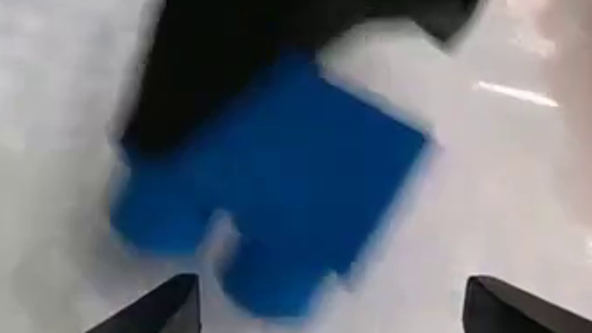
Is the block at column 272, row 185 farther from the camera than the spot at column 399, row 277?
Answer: no
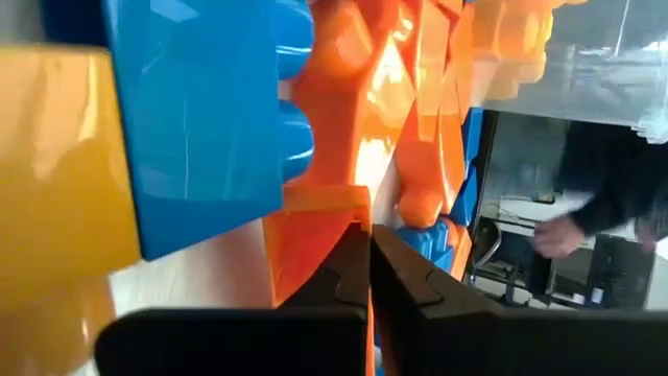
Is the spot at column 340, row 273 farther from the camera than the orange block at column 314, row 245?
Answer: no
